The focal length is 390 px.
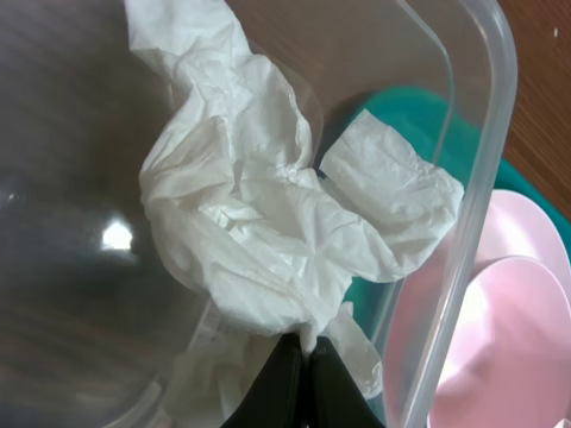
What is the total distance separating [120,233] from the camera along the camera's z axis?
5.94 inches

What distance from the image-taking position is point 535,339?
22.6 cm

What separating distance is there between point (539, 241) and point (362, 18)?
186 mm

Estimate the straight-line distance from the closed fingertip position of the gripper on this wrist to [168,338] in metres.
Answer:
0.084

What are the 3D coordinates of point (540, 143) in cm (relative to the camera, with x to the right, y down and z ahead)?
(19.6, -5.4, 28.5)

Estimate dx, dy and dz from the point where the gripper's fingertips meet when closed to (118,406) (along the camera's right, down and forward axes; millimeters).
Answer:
(-68, 39, 54)

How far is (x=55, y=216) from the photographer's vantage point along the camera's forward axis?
141 millimetres

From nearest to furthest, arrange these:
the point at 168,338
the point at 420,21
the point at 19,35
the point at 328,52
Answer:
the point at 19,35, the point at 168,338, the point at 328,52, the point at 420,21

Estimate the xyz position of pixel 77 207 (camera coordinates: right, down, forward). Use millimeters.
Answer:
(-75, -2, 144)

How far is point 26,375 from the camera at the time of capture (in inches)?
5.43

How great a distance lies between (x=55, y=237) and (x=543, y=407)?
261 millimetres

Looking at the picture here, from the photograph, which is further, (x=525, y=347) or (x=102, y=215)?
(x=525, y=347)

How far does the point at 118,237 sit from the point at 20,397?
0.206 ft

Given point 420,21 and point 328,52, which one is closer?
point 328,52

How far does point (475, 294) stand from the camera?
9.36 inches

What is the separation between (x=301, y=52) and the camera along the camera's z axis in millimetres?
188

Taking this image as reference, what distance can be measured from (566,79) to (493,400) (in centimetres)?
25.7

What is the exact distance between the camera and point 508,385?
227 mm

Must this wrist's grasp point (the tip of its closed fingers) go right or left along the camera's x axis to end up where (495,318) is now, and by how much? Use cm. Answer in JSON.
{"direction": "right", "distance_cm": 13.0}

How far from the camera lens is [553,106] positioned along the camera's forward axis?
29.3 centimetres

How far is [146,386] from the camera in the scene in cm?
15.4

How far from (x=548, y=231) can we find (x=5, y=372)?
297 mm

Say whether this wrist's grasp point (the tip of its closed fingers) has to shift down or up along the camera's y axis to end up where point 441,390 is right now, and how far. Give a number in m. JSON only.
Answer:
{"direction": "down", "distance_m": 0.073}

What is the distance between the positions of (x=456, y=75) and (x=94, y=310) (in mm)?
239

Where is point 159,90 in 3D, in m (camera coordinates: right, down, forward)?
(-0.050, -0.049, 0.156)

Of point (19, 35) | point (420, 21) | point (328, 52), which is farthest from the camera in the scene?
point (420, 21)

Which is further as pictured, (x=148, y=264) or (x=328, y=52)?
(x=328, y=52)
